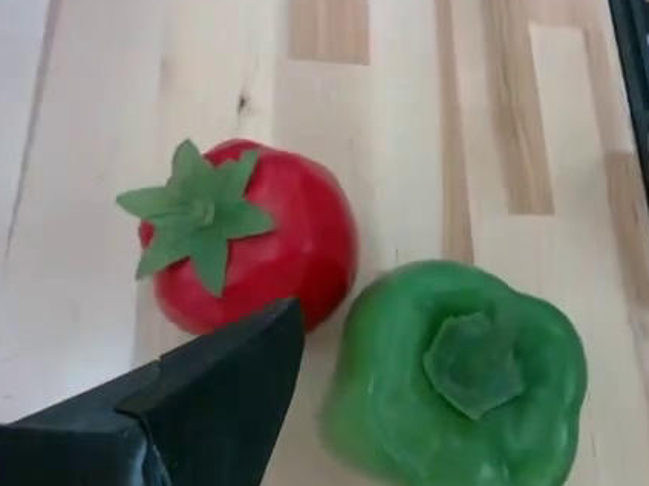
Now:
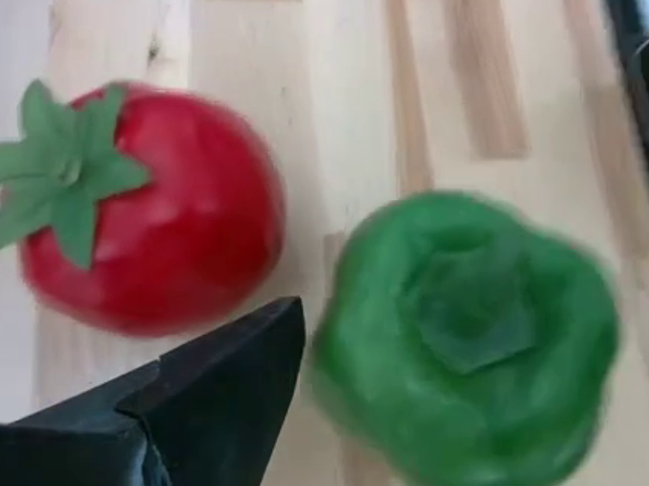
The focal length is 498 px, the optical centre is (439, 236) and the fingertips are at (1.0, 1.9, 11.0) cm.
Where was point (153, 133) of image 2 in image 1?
[272, 188]
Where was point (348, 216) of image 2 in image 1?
[397, 257]
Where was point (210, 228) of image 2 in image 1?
[307, 265]
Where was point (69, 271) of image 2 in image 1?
[199, 295]
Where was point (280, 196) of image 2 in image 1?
[356, 240]
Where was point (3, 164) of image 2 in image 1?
[154, 205]
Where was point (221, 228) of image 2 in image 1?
[314, 266]
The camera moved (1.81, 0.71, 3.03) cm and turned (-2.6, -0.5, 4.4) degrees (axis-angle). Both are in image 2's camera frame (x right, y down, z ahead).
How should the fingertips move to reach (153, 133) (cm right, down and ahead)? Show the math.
Match in image 1: (272, 188)
Lens distortion: small
Without the rotation = (272, 188) rotated by (2.6, 0.5, -4.4) degrees = (272, 178)
Shift in x = 272 - 153 = 119 px
Pixels from centre = 272 - 439 = -167 px
Depth = (focal length × move right - pixels from centre × move ahead) / shift = (498 × 1.81 - (-167) × 3.03) / 119 = (901.38 - (-506.01)) / 119 = 1407.39 / 119 = 11.8 cm
Right of the camera = (x - centre x) × depth / focal length = (153 - 439) × 11.8 / 498 = -6.8 cm
Down from the camera = (y - centre y) × depth / focal length = (133 - 236) × 11.8 / 498 = -2.4 cm
From the fingertips = (right, down, depth) - fingertips = (-6.8, -2.4, 11.8) - (1.0, 1.9, 11.0) = (-7.8, -4.3, 0.8) cm
Between the fingers? no
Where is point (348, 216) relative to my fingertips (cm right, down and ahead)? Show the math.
Match in image 1: (397, 257)
Lens distortion: small
Without the rotation = (397, 257) rotated by (2.6, 0.5, -4.4) degrees = (402, 237)
Shift in x = 402 - 348 = 54 px
Pixels from centre = 402 - 439 = -37 px
Depth = (focal length × move right - pixels from centre × move ahead) / shift = (498 × 1.81 - (-37) × 3.03) / 54 = (901.38 - (-112.11)) / 54 = 1013.49 / 54 = 18.8 cm
Right of the camera = (x - centre x) × depth / focal length = (348 - 439) × 18.8 / 498 = -3.4 cm
Down from the camera = (y - centre y) × depth / focal length = (216 - 236) × 18.8 / 498 = -0.8 cm
From the fingertips = (right, down, depth) - fingertips = (-3.4, -0.8, 18.8) - (1.0, 1.9, 11.0) = (-4.4, -2.7, 7.8) cm
Between the fingers? no
